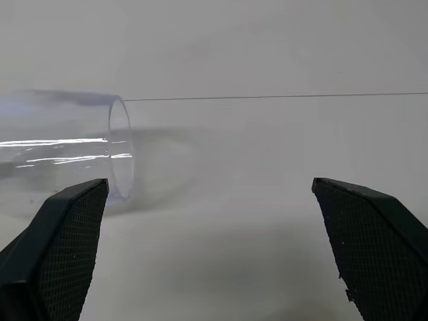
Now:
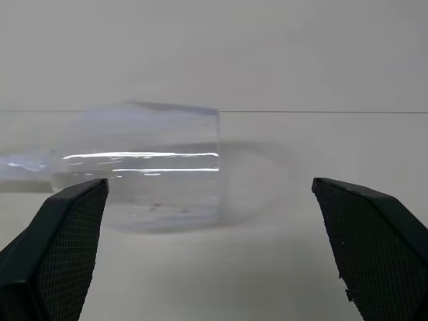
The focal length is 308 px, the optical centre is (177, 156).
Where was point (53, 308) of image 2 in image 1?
on the gripper
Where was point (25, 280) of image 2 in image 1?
on the gripper
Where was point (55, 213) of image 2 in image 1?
on the gripper
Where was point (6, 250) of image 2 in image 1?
on the gripper
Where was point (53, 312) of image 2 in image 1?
on the gripper
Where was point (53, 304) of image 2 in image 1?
on the gripper
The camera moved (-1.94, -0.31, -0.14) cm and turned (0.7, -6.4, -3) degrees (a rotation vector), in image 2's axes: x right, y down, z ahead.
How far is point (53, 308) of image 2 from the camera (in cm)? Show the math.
Match in image 1: it moves with the camera, so can't triangulate
Depth by eye ~ 6.2 cm
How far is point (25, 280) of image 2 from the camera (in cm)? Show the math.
Match in image 1: it moves with the camera, so can't triangulate
Depth by eye ~ 5.5 cm
